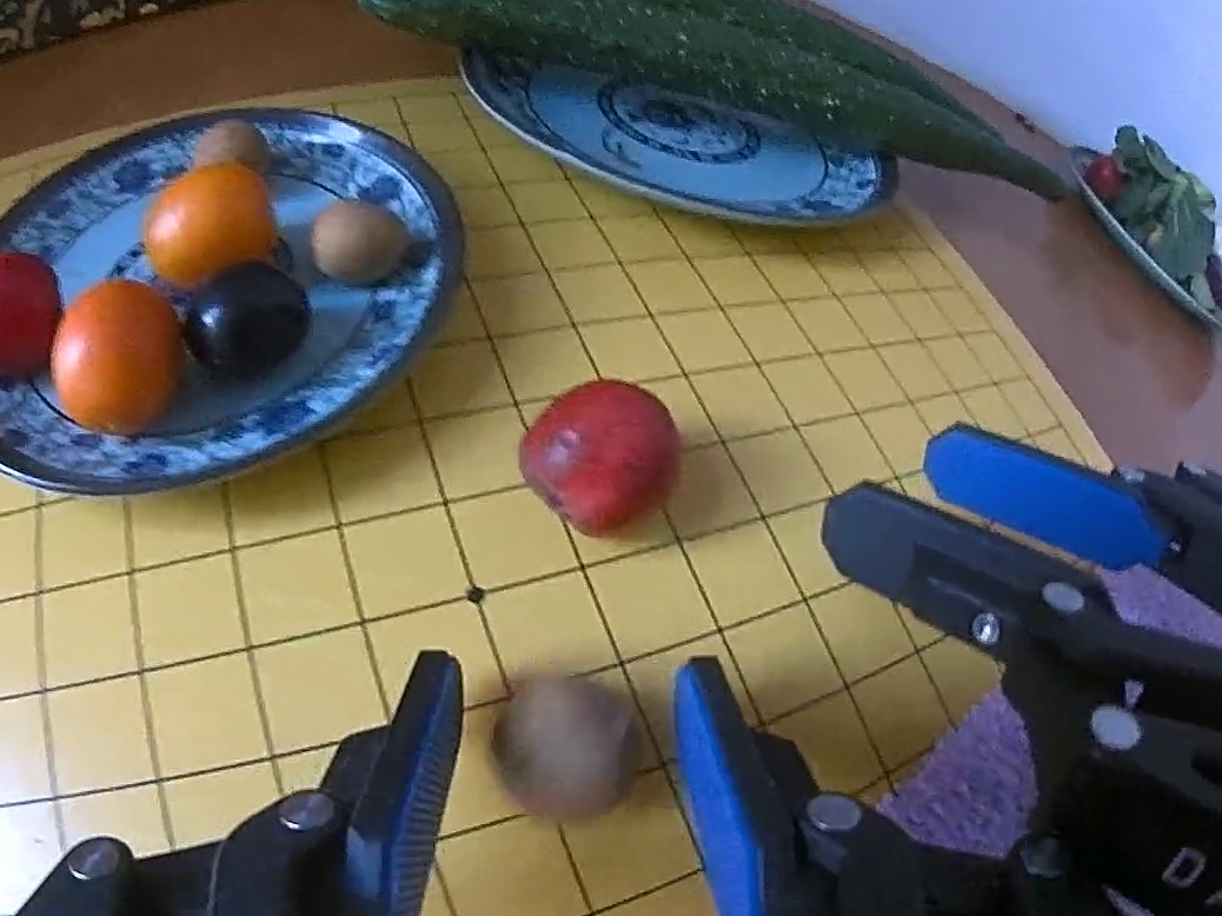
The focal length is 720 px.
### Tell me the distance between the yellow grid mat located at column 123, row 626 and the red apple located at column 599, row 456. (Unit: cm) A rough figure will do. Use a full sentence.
A string stretched from the yellow grid mat to the red apple would measure 10cm.

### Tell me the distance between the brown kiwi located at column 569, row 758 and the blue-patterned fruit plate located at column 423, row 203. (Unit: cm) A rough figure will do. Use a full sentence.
A string stretched from the brown kiwi to the blue-patterned fruit plate would measure 15cm.

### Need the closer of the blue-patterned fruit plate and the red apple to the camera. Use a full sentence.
Comparing the blue-patterned fruit plate with the red apple, the nearer to the camera is the red apple.

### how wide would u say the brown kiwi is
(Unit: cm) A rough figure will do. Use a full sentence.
To fit around the brown kiwi, the fingers should spread 3cm.

